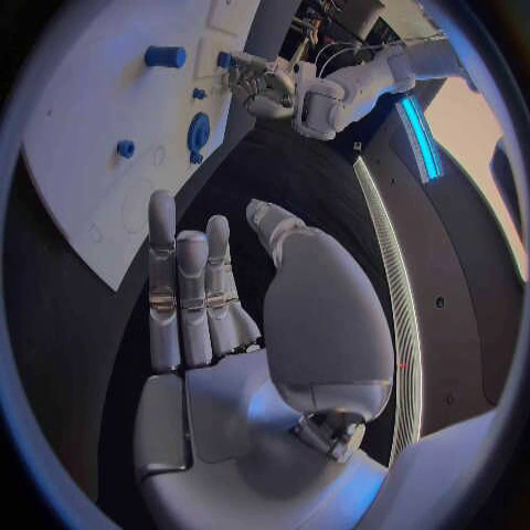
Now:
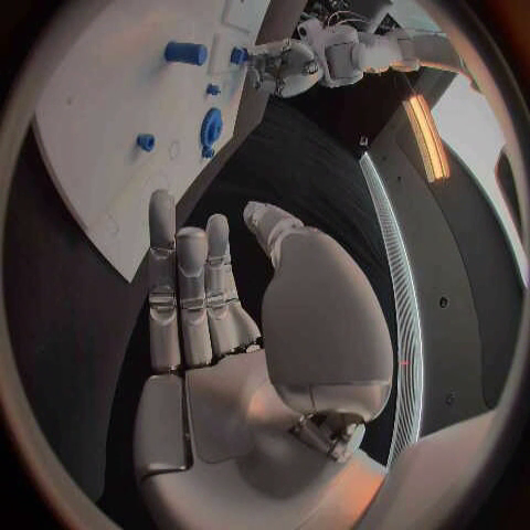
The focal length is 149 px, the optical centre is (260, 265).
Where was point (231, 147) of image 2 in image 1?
[221, 152]
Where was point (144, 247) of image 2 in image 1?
[128, 256]
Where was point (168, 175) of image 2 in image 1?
[153, 181]
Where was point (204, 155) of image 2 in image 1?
[192, 160]
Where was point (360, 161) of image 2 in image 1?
[354, 165]
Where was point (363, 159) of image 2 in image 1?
[357, 163]
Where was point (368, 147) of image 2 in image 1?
[361, 151]
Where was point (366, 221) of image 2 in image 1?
[360, 224]
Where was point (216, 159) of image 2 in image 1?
[205, 165]
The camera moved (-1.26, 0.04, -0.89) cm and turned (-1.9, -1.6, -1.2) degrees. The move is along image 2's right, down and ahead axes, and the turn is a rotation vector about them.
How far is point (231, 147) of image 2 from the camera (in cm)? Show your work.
Match in image 1: (221, 152)
Lens distortion: too large to triangulate
Depth by eye ≈ 43.8 cm
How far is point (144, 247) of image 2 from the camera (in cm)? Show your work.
Match in image 1: (128, 256)
Lens distortion: too large to triangulate
Depth by eye ≈ 18.7 cm
